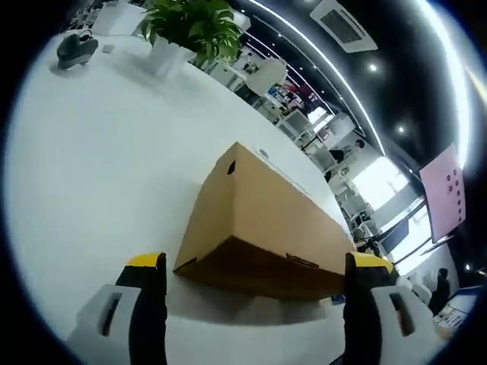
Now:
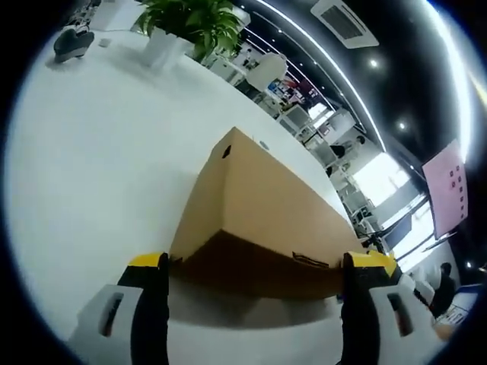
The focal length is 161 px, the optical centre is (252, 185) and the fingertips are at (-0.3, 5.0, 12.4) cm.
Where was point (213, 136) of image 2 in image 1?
[213, 146]
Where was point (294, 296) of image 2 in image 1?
[292, 296]
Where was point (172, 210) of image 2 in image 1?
[177, 216]
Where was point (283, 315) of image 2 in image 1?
[278, 313]
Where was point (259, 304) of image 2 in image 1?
[254, 302]
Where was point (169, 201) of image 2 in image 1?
[174, 208]
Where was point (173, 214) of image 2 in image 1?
[178, 219]
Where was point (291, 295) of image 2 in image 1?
[289, 295]
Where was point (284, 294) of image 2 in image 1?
[283, 294]
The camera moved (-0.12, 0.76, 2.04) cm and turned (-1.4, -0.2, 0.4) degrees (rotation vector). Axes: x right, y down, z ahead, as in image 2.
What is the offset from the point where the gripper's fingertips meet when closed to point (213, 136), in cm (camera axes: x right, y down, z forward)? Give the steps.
In image 1: (213, 146)
Lens distortion: small
Corrected for the turn = (213, 146) rotated by (1.4, 0.2, -0.4) degrees = (213, 142)
Disparity in y = 142 - 136 = 6 px, too small to triangulate
Depth ≈ 32.3 cm
Right of the camera ≈ -8.3 cm
Down from the camera ≈ -10.3 cm
Offset = (right, down, depth) - fingertips = (-8.3, -10.3, 32.3) - (-0.3, 5.0, 12.4) = (-8.0, -15.3, 19.9) cm
Between the fingers? no
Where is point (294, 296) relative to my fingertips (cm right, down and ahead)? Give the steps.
In image 1: (292, 296)
Lens distortion: too large to triangulate
Depth ≈ 17.1 cm
Right of the camera ≈ 5.5 cm
Down from the camera ≈ 14.7 cm
Offset = (right, down, depth) - fingertips = (5.5, 14.7, 17.1) - (-0.3, 5.0, 12.4) = (5.8, 9.7, 4.7) cm
Between the fingers? no
